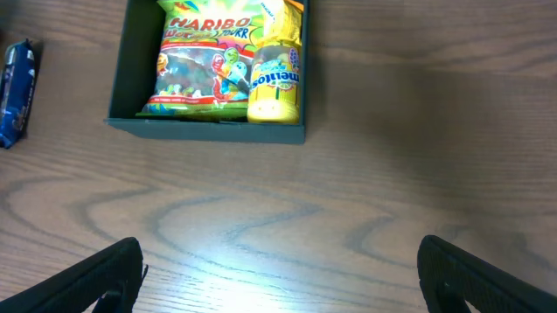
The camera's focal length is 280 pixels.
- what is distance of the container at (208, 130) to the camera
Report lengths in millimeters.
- Approximately 298mm.
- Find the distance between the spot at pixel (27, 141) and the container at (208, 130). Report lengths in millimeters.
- 269mm
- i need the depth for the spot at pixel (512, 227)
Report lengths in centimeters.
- It's roughly 30.6cm from the lens.
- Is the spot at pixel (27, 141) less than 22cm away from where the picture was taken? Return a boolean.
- false
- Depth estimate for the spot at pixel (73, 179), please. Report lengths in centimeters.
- That's 35.5cm.
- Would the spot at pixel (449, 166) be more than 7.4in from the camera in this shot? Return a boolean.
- true
